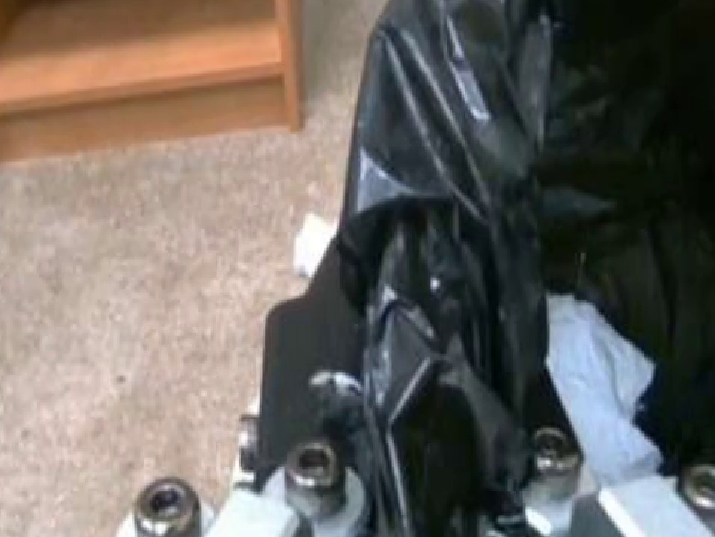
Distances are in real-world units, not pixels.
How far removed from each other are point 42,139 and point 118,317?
26.3 centimetres

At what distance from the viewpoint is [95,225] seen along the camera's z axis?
75.1 centimetres

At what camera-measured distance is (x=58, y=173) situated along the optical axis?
81.4cm

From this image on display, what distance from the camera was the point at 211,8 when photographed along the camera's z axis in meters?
0.891

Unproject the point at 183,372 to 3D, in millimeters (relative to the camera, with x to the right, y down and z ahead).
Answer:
(-149, 67, 615)

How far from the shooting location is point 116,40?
860mm

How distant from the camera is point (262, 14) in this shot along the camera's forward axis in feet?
2.858

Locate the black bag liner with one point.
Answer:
(705, 110)

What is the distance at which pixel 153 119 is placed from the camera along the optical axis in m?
0.826

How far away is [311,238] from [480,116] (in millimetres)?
559

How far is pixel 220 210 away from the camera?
752mm

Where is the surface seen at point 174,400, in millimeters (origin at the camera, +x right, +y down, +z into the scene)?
(-151, 82, 595)

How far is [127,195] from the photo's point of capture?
778mm

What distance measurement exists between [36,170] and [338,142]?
1.146 feet

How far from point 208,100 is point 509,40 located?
0.735 meters
